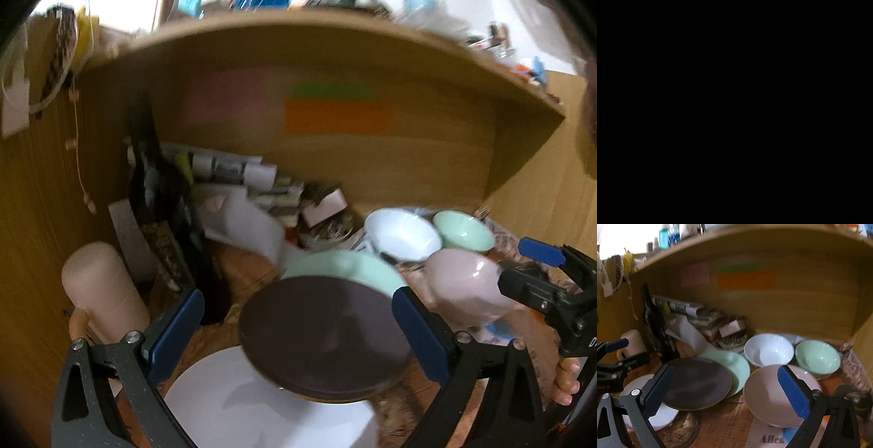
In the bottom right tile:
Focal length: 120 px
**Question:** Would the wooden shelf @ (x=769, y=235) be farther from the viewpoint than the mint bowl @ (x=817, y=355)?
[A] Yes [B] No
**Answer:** [B] No

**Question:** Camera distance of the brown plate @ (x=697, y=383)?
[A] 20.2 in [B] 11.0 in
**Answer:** [B] 11.0 in

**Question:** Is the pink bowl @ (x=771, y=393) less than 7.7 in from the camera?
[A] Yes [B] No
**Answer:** [B] No

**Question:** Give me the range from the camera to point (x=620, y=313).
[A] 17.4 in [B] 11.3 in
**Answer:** [B] 11.3 in

